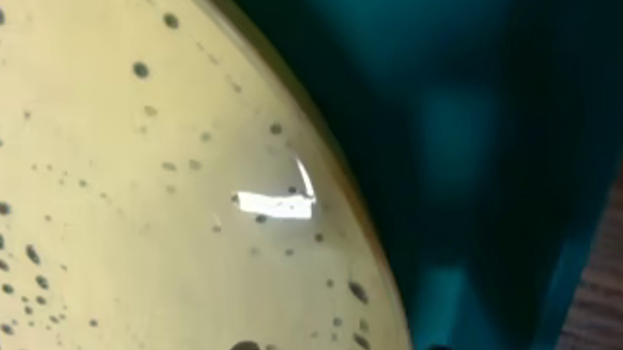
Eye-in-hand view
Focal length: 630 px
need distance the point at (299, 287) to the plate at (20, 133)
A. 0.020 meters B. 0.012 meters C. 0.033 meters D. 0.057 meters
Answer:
D
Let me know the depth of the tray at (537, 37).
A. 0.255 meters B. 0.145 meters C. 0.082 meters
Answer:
C
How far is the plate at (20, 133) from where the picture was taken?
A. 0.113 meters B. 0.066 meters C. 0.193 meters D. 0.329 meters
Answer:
A
